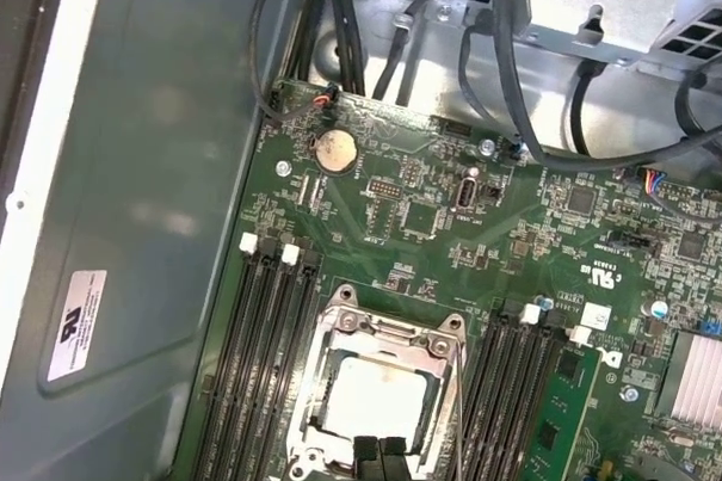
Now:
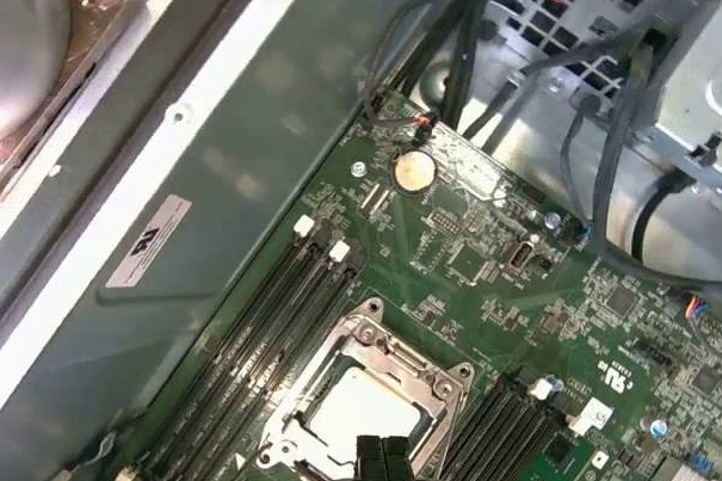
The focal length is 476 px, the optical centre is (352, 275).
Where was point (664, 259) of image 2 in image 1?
[611, 144]
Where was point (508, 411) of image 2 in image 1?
[510, 345]
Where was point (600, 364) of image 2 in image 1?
[583, 268]
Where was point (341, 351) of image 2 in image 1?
[330, 347]
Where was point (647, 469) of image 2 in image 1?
[663, 352]
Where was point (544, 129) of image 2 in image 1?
[450, 61]
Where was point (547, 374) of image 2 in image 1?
[535, 296]
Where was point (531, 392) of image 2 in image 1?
[522, 320]
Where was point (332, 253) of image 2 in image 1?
[284, 259]
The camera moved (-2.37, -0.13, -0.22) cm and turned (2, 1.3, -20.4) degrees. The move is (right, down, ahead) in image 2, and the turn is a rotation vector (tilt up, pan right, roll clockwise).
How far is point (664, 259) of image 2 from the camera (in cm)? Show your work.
Match in image 1: (611, 144)
Lens distortion: small
Without the rotation = (611, 144) rotated by (-2, -1.3, 20.4) degrees = (622, 257)
Parallax in x = 622 - 664 = -42 px
Pixels from centre = 622 - 352 = 270 px
Depth = (focal length × move right - pixels from centre × move ahead) / parallax = (476 × (-2.37) - 270 × (-0.22)) / (-42) = (-1128.12 - (-59.4)) / (-42) = -1068.72 / (-42) = 25.4 cm
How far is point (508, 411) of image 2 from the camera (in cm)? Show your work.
Match in image 1: (510, 345)
Lens distortion: small
Without the rotation = (510, 345) rotated by (-2, -1.3, 20.4) degrees = (462, 410)
Parallax in x = 462 - 508 = -46 px
Pixels from centre = 462 - 352 = 110 px
Depth = (focal length × move right - pixels from centre × move ahead) / parallax = (476 × (-2.37) - 110 × (-0.22)) / (-46) = (-1128.12 - (-24.2)) / (-46) = -1103.92 / (-46) = 24.0 cm
